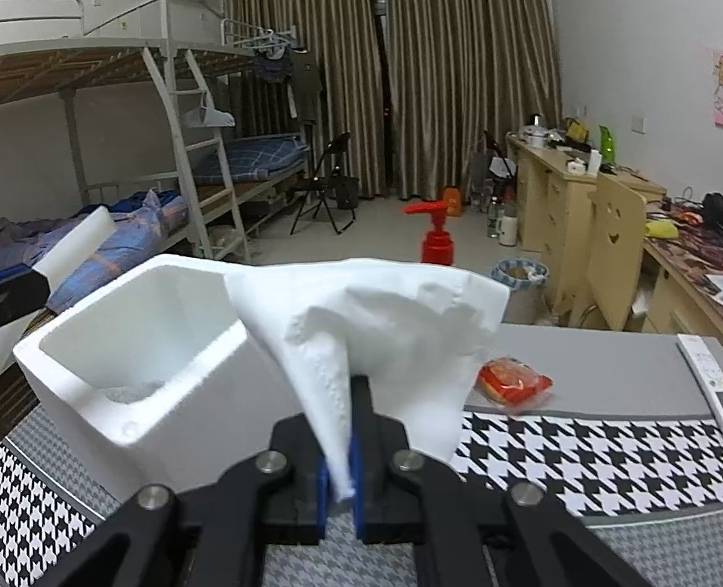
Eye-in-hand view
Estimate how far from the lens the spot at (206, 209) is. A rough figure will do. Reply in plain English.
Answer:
Relative to the camera, the spot at (206, 209) sits at a depth of 2.0 m.
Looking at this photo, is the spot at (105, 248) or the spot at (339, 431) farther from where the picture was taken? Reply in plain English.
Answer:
Of the pair the spot at (105, 248) and the spot at (339, 431), the one farther out is the spot at (105, 248).
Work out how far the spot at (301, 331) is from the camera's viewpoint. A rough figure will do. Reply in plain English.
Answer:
The spot at (301, 331) is at a depth of 0.1 m.
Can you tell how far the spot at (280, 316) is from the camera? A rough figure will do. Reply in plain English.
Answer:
The spot at (280, 316) sits 0.1 m from the camera.
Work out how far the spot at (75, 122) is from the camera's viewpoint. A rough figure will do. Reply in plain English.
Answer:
As far as I can tell, the spot at (75, 122) is 1.9 m from the camera.
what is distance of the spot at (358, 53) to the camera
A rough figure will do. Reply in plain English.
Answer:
Along the camera's viewing axis, the spot at (358, 53) is 3.2 m out.
